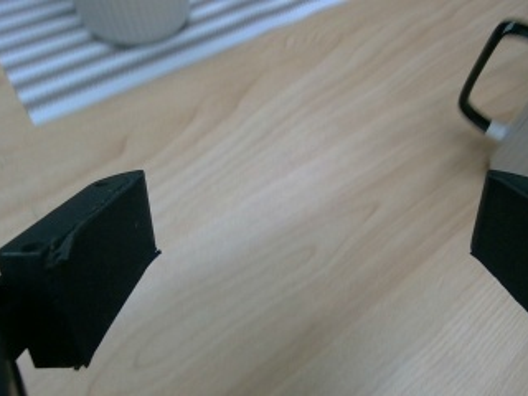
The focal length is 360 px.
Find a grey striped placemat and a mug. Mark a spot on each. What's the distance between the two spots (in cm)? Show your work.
Grey striped placemat: at (66, 70), depth ≈ 26.6 cm
Mug: at (131, 22), depth ≈ 26.1 cm
Difference in the image plane ≈ 6.0 cm
Depth difference = 26.6 - 26.1 = 0.5 cm
Straight-line distance = sqrt(difference in the image plane^2 + depth difference^2) = sqrt(6.0^2 + 0.5^2) = 6.0 cm
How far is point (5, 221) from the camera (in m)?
0.199
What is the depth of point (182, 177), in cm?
22.2
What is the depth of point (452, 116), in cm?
26.9
